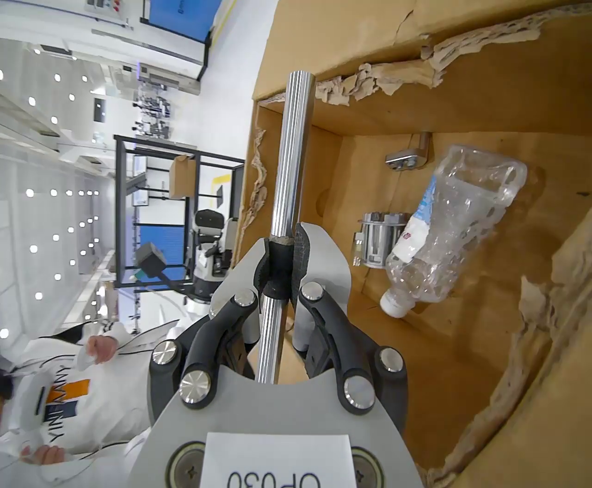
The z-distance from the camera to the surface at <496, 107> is 14.6cm.
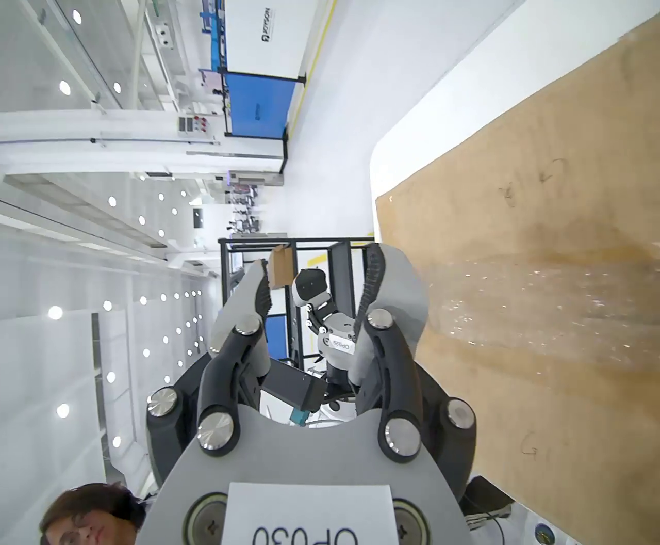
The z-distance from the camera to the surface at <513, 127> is 12.7cm.
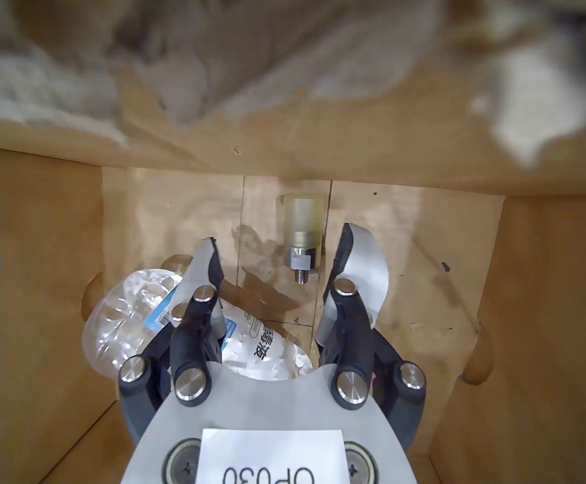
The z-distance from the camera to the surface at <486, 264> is 62.9cm.
